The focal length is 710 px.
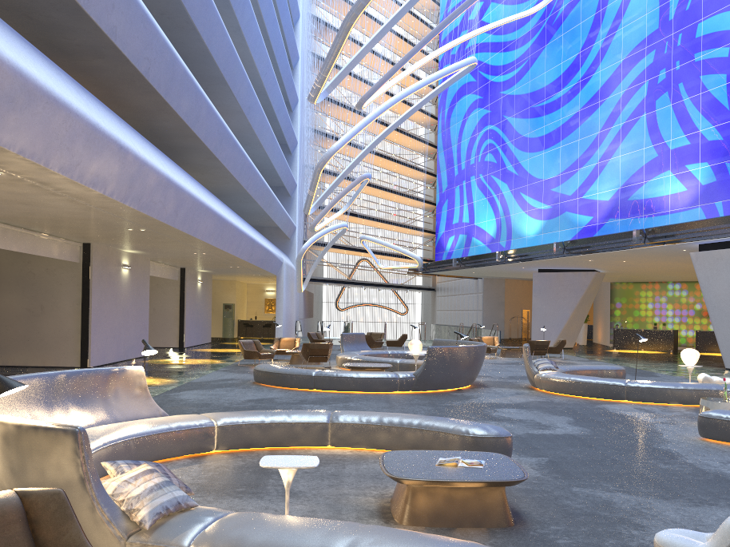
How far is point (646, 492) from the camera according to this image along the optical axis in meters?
6.65

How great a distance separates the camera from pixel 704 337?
35098 mm

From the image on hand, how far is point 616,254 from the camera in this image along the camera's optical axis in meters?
28.9

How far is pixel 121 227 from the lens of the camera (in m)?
15.7

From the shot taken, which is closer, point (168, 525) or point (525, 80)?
point (168, 525)

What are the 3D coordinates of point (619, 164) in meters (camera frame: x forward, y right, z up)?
(28.48, 10.11, 4.34)

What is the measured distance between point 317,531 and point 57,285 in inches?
692

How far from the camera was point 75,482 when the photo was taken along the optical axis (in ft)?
12.8

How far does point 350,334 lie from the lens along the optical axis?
75.0 feet

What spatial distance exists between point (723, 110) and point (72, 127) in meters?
21.4

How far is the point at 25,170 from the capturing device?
940 cm

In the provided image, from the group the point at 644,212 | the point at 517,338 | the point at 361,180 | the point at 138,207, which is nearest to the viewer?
the point at 138,207

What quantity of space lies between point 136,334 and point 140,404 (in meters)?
16.1

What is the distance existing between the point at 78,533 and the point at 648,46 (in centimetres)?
2849

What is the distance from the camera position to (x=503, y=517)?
17.9 ft

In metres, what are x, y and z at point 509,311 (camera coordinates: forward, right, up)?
(50.39, 10.26, -2.74)

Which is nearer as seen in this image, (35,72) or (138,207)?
(35,72)

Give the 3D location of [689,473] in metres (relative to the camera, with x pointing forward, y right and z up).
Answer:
(7.48, 3.46, -2.14)

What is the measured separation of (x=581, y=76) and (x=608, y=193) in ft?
19.0

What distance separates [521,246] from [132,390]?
29382 millimetres

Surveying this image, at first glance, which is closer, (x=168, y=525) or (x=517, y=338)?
(x=168, y=525)

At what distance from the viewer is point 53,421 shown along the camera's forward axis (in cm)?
697

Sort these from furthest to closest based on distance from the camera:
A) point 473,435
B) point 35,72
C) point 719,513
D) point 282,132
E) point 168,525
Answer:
point 282,132 > point 35,72 > point 473,435 > point 719,513 > point 168,525
